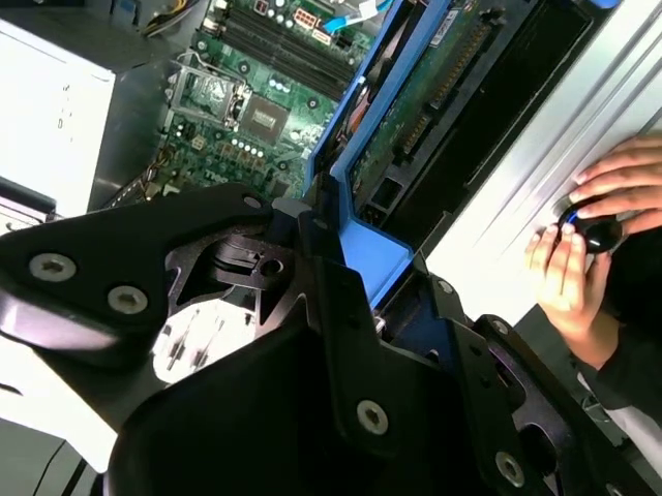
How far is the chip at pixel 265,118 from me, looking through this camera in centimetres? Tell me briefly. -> From the lens, the chip at pixel 265,118 is about 42.1 cm away.
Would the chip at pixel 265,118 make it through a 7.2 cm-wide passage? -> yes
